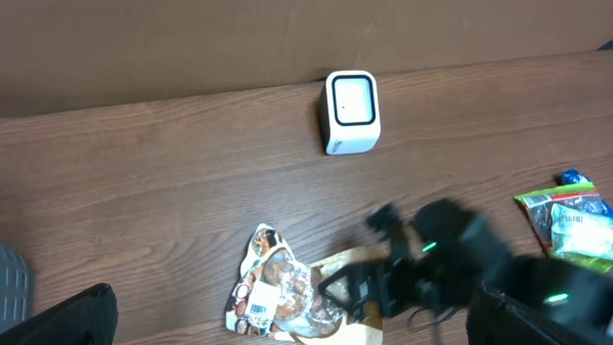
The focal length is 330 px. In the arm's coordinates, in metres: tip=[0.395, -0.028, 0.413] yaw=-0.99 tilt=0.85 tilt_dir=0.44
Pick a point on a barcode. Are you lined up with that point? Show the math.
Barcode: at (259, 308)
Where the gripper would land if it went straight down: (238, 315)
Error right in the image ≈ 0.029 m
Error up in the image ≈ 0.010 m
Image right, in the arm's axes = (cos(yaw), sin(yaw)) = (cos(-0.99), sin(-0.99)) = (0.549, -0.836)
Image up, in the arm's axes = (-sin(yaw), cos(yaw)) = (0.836, 0.549)
Move = error right × image right + error up × image up = 0.029 × (0.549, -0.836) + 0.010 × (0.836, 0.549) = (0.024, -0.019) m
New position = tip + move = (0.395, -0.028) + (0.024, -0.019) = (0.419, -0.047) m
Distance to move = √(0.024² + (-0.019)²) = 0.031 m
Lined up (within 0.02 m)? 0.031 ≥ 0.02, so no
